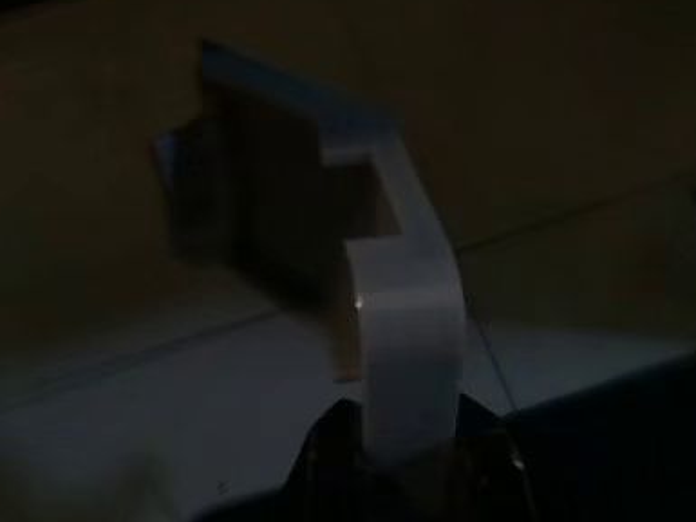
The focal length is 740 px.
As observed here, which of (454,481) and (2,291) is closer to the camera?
(454,481)

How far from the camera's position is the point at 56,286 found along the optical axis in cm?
82.2

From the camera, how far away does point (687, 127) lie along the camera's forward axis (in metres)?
0.868

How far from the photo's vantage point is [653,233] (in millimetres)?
824

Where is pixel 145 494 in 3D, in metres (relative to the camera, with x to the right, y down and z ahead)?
(-0.203, 0.234, 0.721)

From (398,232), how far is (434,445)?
0.082 feet

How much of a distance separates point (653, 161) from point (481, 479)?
2.793ft

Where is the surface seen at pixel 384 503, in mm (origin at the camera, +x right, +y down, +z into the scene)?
(4, 29, 86)

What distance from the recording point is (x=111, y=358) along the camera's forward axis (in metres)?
0.787

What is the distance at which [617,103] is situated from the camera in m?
0.884

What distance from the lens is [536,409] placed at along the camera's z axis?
75.3 centimetres

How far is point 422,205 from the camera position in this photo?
0.090 meters

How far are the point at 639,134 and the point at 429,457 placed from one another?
86.4 centimetres

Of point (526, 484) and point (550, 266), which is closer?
point (526, 484)

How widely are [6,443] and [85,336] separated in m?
0.138

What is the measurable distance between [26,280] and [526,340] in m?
0.557

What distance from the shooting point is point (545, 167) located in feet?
2.823

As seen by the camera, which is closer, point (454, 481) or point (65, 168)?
point (454, 481)

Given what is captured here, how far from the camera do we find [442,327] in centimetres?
7.8

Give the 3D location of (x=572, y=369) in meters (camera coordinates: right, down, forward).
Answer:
(0.232, 0.113, 0.770)

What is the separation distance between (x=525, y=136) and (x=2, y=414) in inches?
25.92
